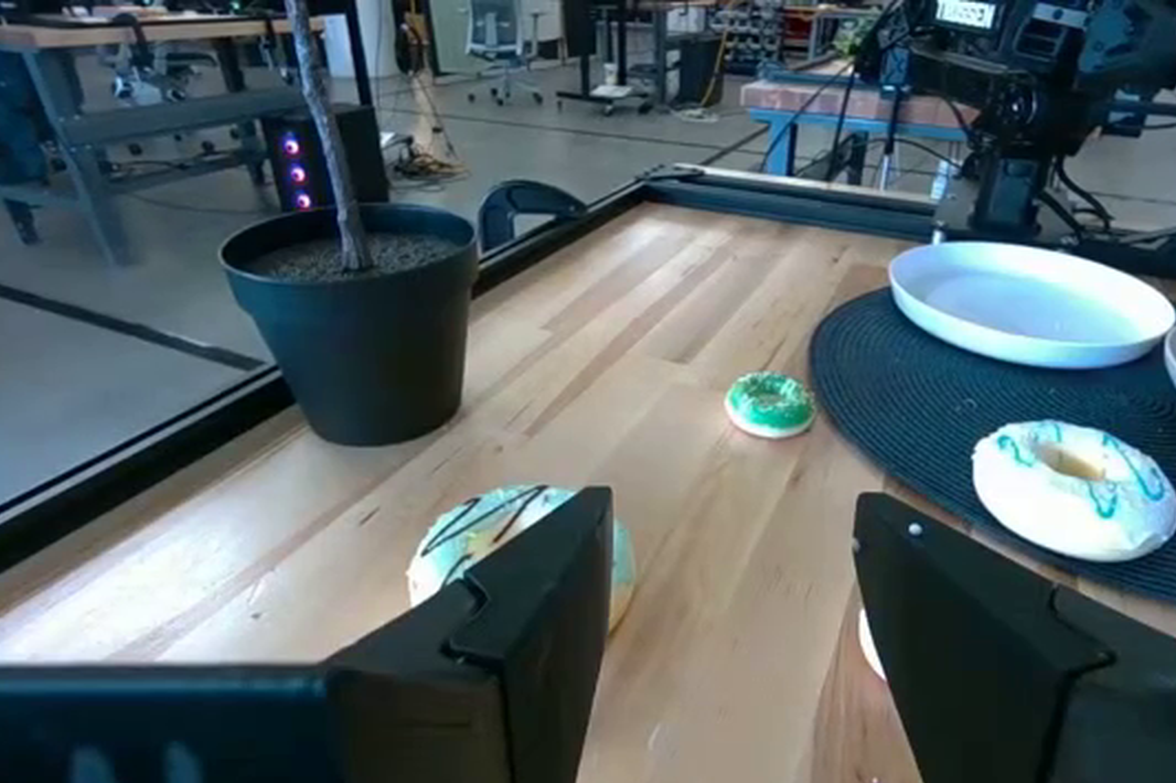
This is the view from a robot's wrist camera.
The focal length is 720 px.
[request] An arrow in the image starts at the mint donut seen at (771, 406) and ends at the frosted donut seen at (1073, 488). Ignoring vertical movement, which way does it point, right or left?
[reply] right
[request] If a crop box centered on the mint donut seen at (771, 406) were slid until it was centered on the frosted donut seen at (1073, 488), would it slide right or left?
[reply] right
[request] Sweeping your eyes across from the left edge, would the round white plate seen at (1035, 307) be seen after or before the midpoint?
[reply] after
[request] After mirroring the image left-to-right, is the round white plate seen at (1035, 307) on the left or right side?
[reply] left
